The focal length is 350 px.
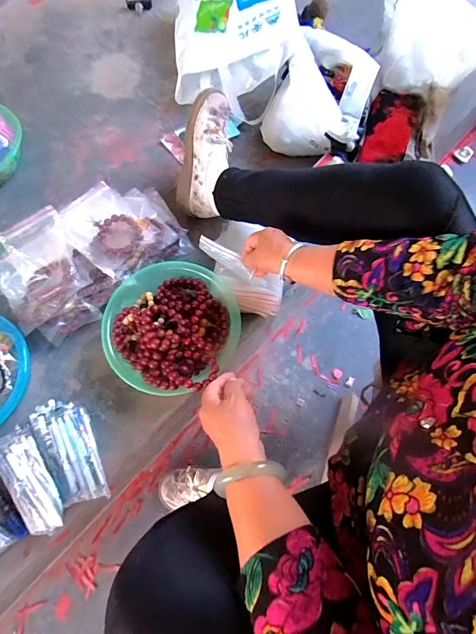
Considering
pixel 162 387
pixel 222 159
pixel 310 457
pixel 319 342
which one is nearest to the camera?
pixel 162 387

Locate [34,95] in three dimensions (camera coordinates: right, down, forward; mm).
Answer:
(-517, -564, 886)

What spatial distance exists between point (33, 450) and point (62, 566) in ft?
1.106

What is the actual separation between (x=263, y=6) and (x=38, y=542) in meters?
1.138

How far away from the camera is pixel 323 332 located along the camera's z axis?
86.4 cm

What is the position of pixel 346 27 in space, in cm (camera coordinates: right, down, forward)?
(31.2, -83.3, 100.3)

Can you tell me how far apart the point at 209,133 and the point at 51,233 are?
0.361 meters

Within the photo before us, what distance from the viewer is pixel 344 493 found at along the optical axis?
40.4 centimetres

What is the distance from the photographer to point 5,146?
736mm

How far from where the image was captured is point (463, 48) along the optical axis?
687 mm

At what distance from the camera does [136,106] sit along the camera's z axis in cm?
88.0

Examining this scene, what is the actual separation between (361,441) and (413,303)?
0.169 m

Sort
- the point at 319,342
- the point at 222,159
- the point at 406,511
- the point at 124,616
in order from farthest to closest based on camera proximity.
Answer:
the point at 319,342
the point at 222,159
the point at 124,616
the point at 406,511

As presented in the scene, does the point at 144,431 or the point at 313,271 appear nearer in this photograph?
the point at 313,271

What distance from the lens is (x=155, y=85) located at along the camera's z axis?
34.83 inches

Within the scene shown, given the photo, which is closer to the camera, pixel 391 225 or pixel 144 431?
pixel 391 225

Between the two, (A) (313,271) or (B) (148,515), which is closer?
(A) (313,271)

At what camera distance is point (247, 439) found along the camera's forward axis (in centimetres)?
37.3

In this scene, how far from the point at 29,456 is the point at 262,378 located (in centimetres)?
48.4

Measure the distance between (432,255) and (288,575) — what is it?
33.9 cm

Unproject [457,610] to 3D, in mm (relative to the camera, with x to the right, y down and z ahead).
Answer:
(120, 161, 191)

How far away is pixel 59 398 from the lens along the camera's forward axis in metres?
0.642

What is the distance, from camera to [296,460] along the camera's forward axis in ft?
2.535
